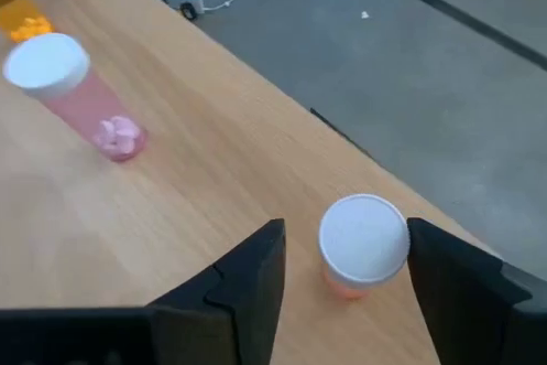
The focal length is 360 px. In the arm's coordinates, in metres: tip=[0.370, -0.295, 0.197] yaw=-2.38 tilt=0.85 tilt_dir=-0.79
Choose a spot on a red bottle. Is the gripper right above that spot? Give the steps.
Red bottle: pixel (362, 244)
Going straight down, the gripper lands at: (351, 231)
Gap right in the image ≈ 0.003 m
Gap up in the image ≈ -0.007 m
Image right, in the arm's axes = (cos(yaw), sin(yaw)) = (cos(-2.38), sin(-2.38)) = (-0.724, -0.690)
Image up, in the arm's axes = (-sin(yaw), cos(yaw)) = (0.690, -0.724)
Move = gap right * image right + gap up * image up = 0.003 * (-0.724, -0.690) + (-0.007) * (0.690, -0.724) = (-0.007, 0.003) m
New position = tip + move = (0.370, -0.295) + (-0.007, 0.003) = (0.363, -0.292) m
Length of the move = sqrt((-0.007)^2 + 0.003^2) = 0.008 m
Lined up (within 0.02 m)? 0.008 < 0.02, so yes
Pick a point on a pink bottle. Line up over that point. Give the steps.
Pink bottle: pixel (69, 87)
Going straight down, the gripper lands at: (351, 231)
Gap right in the image ≈ -0.100 m
Gap up in the image ≈ 0.051 m
Image right, in the arm's axes = (cos(yaw), sin(yaw)) = (cos(-2.38), sin(-2.38)) = (-0.724, -0.690)
Image up, in the arm's axes = (-sin(yaw), cos(yaw)) = (0.690, -0.724)
Move = gap right * image right + gap up * image up = -0.100 * (-0.724, -0.690) + 0.051 * (0.690, -0.724) = (0.108, 0.032) m
New position = tip + move = (0.370, -0.295) + (0.108, 0.032) = (0.478, -0.263) m
Length of the move = sqrt(0.108^2 + 0.032^2) = 0.113 m
Lined up to begin with (within 0.02 m)? 0.113 >= 0.02, so no
